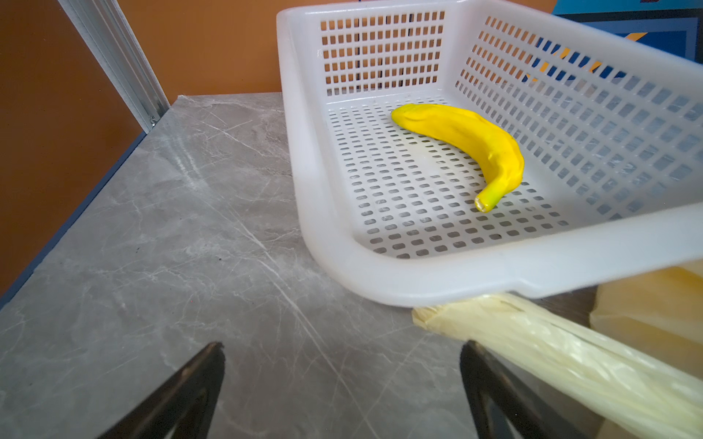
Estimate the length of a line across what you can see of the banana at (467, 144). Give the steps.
Real span ≈ 12.4 cm
Opposite edges: (429, 104), (511, 190)
Apparent span = √((511 - 429)² + (190 - 104)²) = 119 px
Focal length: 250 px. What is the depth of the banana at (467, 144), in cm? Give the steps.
Distance = focal length · real span / apparent span = 250 · 12.4 / 119 = 26.1 cm
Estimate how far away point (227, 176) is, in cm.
26.7
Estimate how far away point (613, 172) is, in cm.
18.7
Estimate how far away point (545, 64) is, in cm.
23.9
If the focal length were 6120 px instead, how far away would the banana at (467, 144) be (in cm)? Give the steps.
Distance = focal length · real span / apparent span = 6120 · 12.4 / 119 = 637.7 cm
